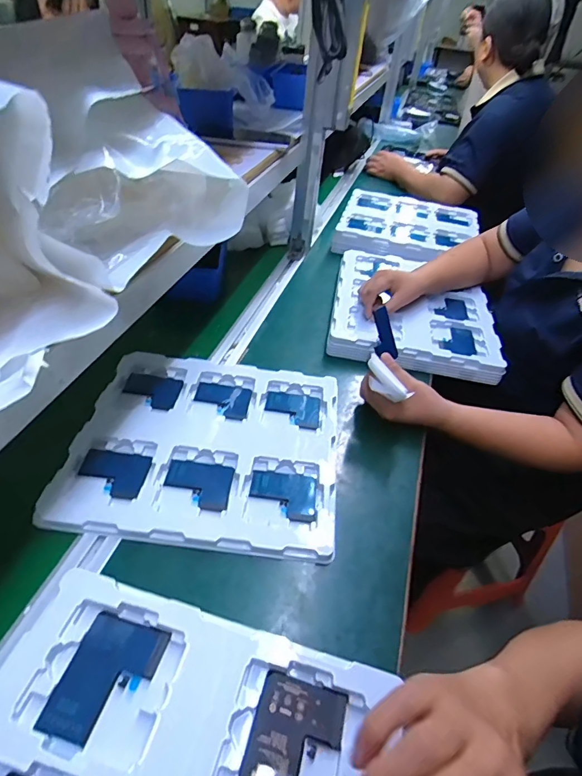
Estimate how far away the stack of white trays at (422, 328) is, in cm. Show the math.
Endpoints: (328, 332), (506, 364)
Real size ≈ 33.5 cm
Size in the image = sqrt((506 - 328)^2 + (364 - 332)^2) = 181 px
Focal length ≈ 430 px
Depth = focal length * real size / size in the image = 430 * 33.5 / 181 = 79.6 cm
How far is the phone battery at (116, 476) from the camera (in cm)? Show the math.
Endpoints: (78, 469), (145, 479)
Real size ≈ 8.0 cm
Size in the image = sqrt((145 - 78)^2 + (479 - 469)^2) = 68 px
Depth = focal length * real size / size in the image = 430 * 8.0 / 68 = 50.6 cm
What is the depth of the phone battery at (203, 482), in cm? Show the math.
Endpoints: (165, 478), (230, 492)
Real size ≈ 7.8 cm
Size in the image = sqrt((230 - 165)^2 + (492 - 478)^2) = 66 px
Depth = focal length * real size / size in the image = 430 * 7.8 / 66 = 50.8 cm
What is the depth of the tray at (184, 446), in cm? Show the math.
Endpoints: (36, 503), (334, 541)
Real size ≈ 38.6 cm
Size in the image = sqrt((334 - 36)^2 + (541 - 503)^2) = 300 px
Depth = focal length * real size / size in the image = 430 * 38.6 / 300 = 55.3 cm
